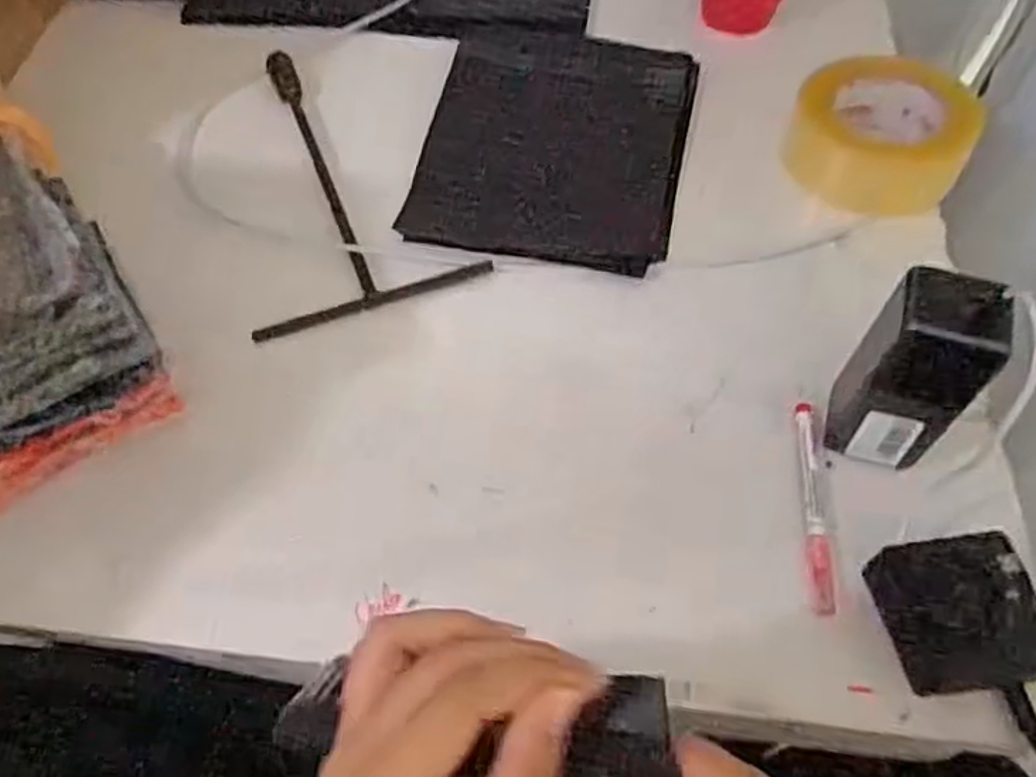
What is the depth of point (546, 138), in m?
0.705
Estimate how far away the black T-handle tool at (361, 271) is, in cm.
70.6
